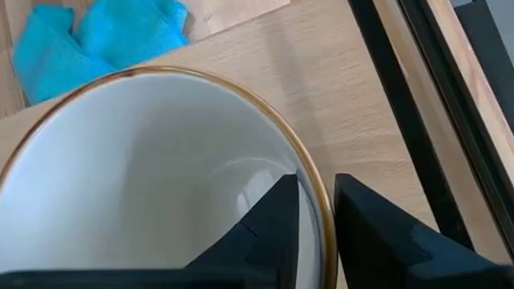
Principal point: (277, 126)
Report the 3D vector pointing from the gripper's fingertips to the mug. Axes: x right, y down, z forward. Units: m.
(-0.056, -0.007, 0.020)
